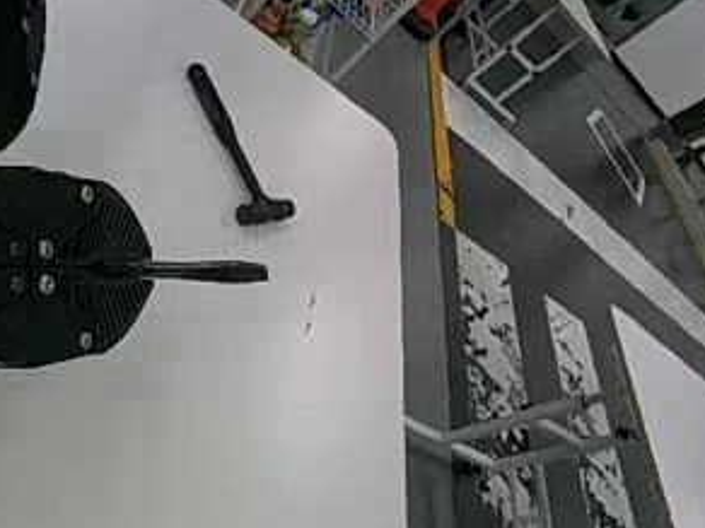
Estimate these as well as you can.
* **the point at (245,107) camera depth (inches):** 25.0
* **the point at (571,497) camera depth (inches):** 85.3
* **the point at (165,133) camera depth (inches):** 20.7
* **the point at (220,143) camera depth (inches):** 22.7
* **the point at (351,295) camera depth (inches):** 24.1
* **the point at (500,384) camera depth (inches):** 86.0
